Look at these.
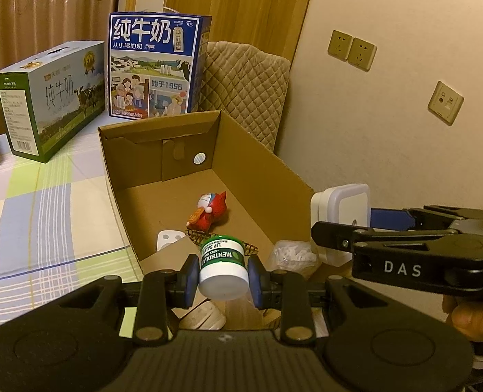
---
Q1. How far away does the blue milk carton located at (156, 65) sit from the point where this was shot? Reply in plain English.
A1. Maybe 19.6 in.

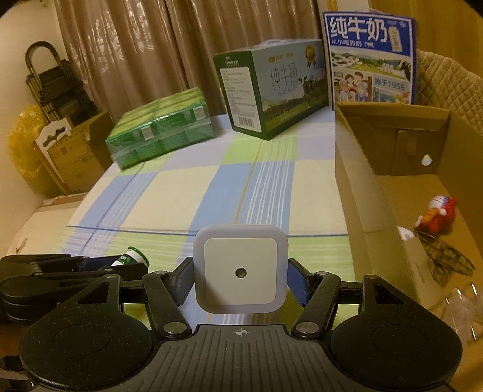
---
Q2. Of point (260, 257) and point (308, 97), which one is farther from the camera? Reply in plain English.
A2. point (308, 97)

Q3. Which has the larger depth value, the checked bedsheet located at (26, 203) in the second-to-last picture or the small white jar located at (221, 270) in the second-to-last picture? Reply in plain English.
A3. Probably the checked bedsheet.

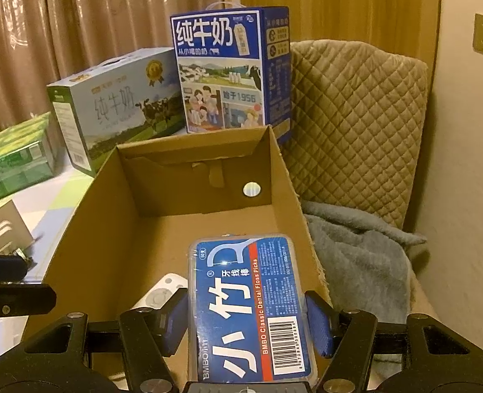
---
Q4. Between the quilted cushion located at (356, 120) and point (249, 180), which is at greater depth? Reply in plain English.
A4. The quilted cushion located at (356, 120), by depth.

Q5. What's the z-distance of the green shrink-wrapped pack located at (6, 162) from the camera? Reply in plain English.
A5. The green shrink-wrapped pack located at (6, 162) sits about 21.1 in away.

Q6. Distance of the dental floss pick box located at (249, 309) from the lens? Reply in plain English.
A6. 4.7 in from the camera.

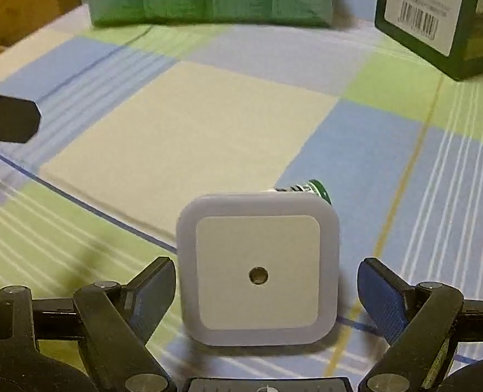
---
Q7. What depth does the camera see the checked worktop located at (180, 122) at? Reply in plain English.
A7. About 11.3 in.

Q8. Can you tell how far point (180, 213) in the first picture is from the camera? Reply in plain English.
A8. Somewhere near 15.8 in.

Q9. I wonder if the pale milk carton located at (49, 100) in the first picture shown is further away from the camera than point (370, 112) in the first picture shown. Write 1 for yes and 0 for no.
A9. 0

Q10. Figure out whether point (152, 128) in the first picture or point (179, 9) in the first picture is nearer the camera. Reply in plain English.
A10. The nearer one is point (152, 128) in the first picture.

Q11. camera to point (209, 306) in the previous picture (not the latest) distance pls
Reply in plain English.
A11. Around 4.7 in.

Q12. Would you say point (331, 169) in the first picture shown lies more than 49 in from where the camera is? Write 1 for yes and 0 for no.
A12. 0

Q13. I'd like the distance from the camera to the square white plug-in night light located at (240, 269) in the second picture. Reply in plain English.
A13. I'd say 5.1 in.

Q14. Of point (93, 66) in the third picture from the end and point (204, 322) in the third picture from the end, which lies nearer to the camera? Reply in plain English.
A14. Point (204, 322) in the third picture from the end is nearer the lens.

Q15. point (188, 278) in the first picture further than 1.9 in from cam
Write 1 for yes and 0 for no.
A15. 1

